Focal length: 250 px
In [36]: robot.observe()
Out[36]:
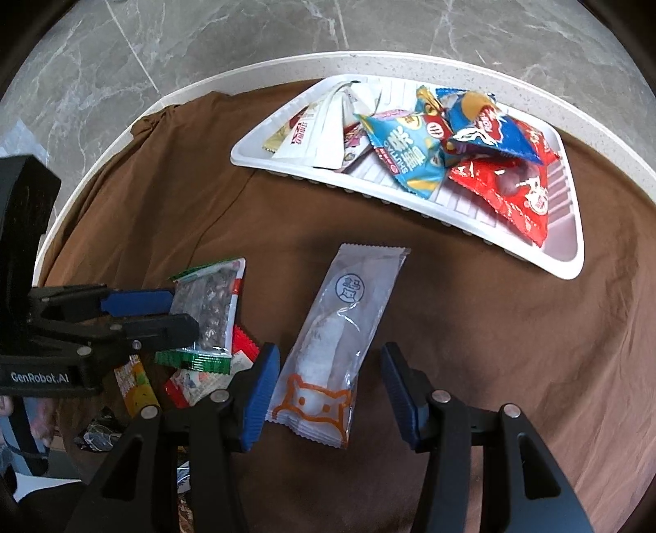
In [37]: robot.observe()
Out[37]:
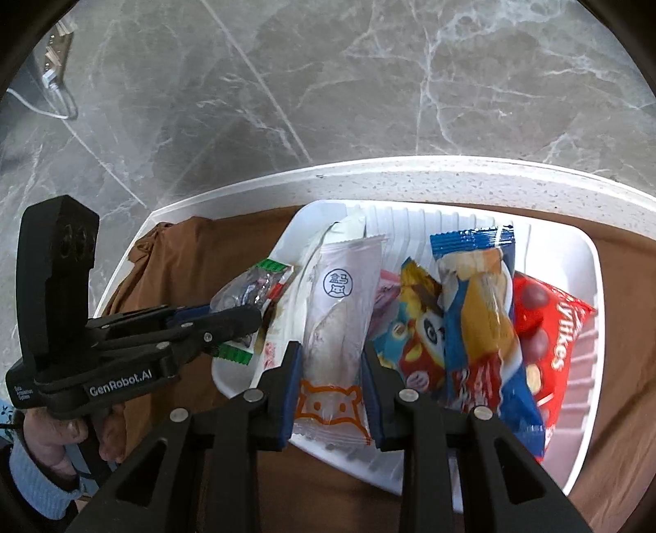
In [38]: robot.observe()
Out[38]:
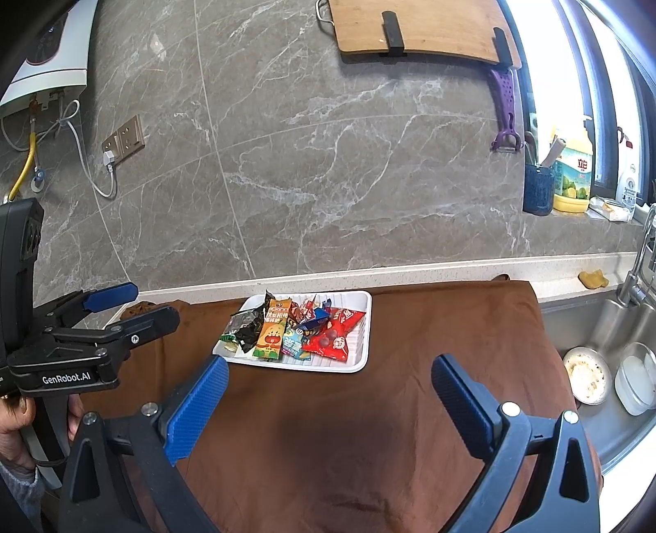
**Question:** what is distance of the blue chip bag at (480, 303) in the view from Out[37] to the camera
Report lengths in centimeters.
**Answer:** 10.3 centimeters

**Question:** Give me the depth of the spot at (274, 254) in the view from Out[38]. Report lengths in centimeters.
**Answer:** 52.4 centimeters

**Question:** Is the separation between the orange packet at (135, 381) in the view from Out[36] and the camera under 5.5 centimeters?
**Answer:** No

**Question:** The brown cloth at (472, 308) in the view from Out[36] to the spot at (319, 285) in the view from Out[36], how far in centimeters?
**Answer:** 9.0 centimeters

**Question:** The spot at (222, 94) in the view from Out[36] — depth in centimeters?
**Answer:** 31.7 centimeters

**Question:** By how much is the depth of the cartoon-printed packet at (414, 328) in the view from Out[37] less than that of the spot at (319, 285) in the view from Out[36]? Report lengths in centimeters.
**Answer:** 2.7 centimeters

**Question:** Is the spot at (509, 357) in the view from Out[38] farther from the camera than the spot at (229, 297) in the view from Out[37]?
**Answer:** Yes

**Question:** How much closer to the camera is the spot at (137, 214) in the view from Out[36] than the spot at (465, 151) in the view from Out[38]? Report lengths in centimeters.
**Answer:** 14.1 centimeters

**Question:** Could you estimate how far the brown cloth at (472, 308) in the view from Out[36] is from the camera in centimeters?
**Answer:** 12.5 centimeters

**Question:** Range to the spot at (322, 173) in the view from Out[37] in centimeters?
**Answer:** 22.1 centimeters

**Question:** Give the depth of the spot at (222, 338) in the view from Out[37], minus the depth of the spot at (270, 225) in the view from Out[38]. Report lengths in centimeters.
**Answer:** -35.1 centimeters

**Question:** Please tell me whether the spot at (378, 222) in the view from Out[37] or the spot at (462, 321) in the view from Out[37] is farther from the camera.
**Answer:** The spot at (378, 222) in the view from Out[37]

